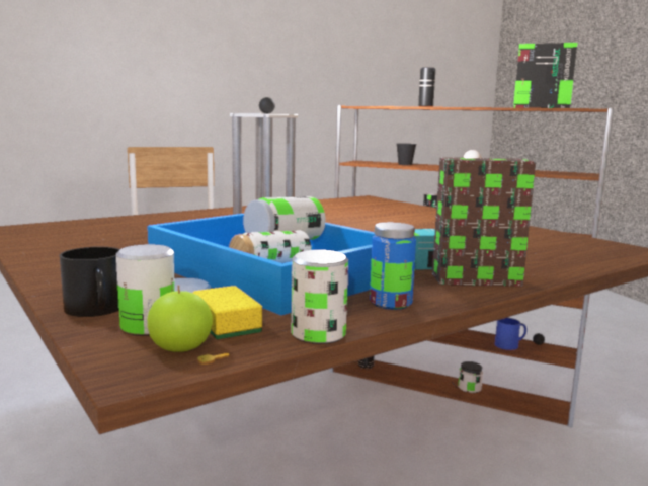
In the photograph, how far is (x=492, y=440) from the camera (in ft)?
6.15

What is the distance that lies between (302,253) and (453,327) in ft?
0.90

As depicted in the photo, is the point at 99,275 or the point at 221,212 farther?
the point at 221,212

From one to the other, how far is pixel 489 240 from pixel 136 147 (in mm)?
2191

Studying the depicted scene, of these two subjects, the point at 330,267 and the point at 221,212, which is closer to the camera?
the point at 330,267

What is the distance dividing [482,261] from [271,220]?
0.38 metres

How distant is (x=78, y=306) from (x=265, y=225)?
1.168 ft

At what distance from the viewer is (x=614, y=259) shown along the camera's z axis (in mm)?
1250

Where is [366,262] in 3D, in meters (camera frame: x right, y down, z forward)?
(0.070, 0.033, 0.971)

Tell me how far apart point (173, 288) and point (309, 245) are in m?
0.33

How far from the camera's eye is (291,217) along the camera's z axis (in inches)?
42.02

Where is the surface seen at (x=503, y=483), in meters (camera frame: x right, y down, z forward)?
(0.513, 0.687, 1.659)

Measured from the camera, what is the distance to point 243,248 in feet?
3.14

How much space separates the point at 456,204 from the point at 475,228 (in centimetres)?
5.6

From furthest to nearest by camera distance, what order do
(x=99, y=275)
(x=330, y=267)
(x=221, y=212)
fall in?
(x=221, y=212) → (x=99, y=275) → (x=330, y=267)

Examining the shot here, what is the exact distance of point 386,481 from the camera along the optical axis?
5.410 feet

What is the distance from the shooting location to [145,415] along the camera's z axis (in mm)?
602

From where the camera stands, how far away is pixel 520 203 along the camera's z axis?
1001 mm

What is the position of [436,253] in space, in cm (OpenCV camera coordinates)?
(20.6, 1.9, 105.8)

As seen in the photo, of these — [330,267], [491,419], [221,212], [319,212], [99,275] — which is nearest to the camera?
[330,267]

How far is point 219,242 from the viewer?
1224mm

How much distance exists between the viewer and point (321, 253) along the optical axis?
77.1 centimetres
